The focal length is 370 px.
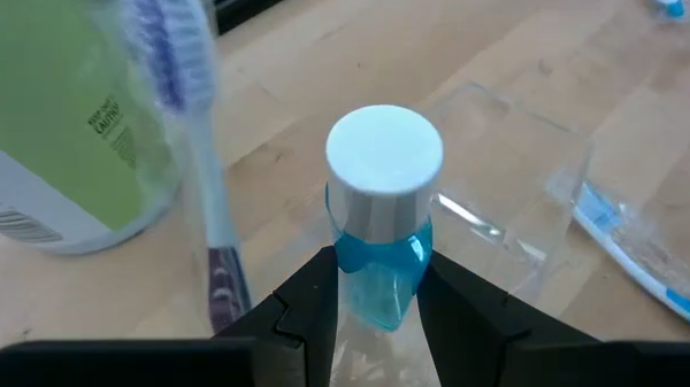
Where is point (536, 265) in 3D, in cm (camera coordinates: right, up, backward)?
(9.8, -3.7, -19.1)

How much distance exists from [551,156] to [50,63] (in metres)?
0.249

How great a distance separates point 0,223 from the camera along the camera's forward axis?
16.4cm

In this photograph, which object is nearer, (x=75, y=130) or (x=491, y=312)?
(x=491, y=312)

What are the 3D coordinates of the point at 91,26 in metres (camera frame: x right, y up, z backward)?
(-0.102, 0.067, -0.147)

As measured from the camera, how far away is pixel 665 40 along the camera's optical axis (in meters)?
0.272

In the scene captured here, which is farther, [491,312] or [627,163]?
[627,163]

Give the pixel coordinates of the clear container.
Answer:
(511, 203)

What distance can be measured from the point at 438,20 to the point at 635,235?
0.203 m

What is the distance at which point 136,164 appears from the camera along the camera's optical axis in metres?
0.182

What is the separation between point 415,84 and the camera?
0.851 feet

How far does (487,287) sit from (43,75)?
15.8 centimetres

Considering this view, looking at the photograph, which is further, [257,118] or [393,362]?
[257,118]

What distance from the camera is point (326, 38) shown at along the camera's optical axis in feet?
0.943

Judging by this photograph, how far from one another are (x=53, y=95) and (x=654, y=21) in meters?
0.384

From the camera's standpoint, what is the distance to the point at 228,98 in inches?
10.21

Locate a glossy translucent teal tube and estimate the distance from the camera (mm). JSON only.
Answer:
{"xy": [381, 276], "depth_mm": 90}

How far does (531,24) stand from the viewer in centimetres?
28.7

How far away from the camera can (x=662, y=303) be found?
0.588 feet
